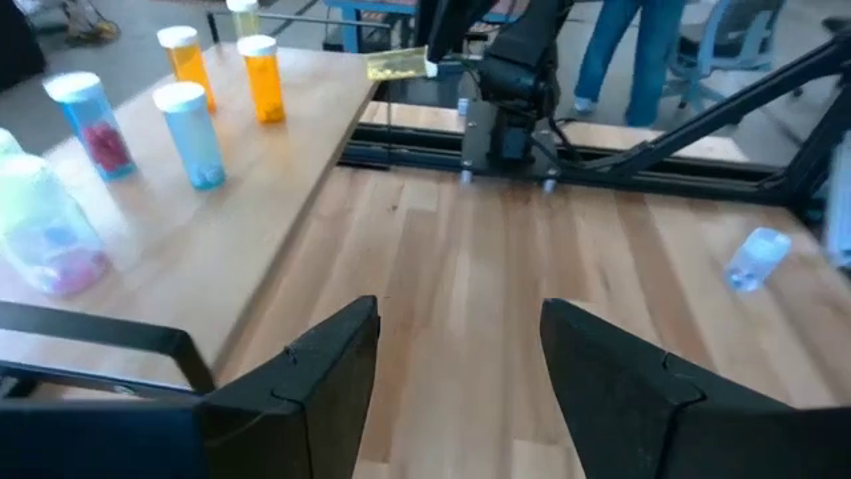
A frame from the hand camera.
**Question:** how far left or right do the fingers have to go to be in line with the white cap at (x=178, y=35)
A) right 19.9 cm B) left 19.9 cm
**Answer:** B

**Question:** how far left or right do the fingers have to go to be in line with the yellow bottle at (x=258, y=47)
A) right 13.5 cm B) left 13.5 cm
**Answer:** B

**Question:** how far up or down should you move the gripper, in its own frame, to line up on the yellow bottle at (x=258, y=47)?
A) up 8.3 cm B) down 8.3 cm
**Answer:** A

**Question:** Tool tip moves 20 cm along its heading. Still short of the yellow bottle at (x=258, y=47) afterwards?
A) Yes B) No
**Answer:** A

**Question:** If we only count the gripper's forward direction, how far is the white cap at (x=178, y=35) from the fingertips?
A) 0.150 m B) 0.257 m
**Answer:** B

